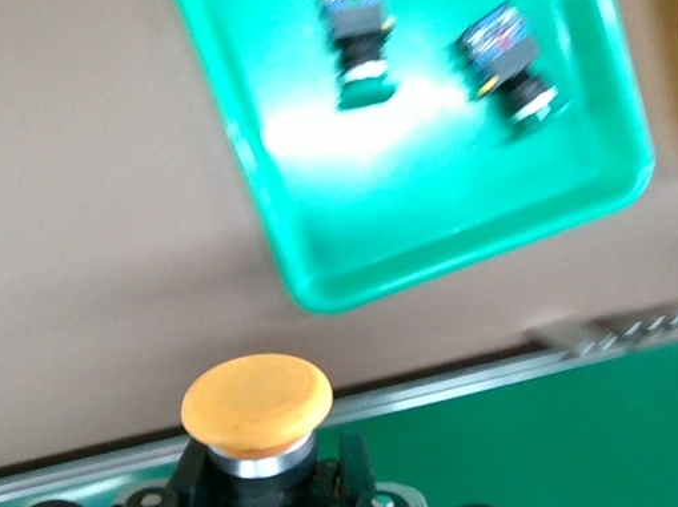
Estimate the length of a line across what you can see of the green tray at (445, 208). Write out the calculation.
True span ≈ 25.4 cm
Edge pixels: (230, 140), (614, 0)
Span in pixels = √((614 - 230)² + (140 - 0)²) = 409 px
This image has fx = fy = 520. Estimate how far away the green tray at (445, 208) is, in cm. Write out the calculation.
Depth = focal length × true span / span in pixels = 520 × 25.4 / 409 = 32.3 cm
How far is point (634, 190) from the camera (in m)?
0.336
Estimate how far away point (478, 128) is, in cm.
35.0
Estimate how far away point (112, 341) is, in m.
0.370
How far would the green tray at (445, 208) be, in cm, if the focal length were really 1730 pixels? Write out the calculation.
Depth = focal length × true span / span in pixels = 1730 × 25.4 / 409 = 107.4 cm
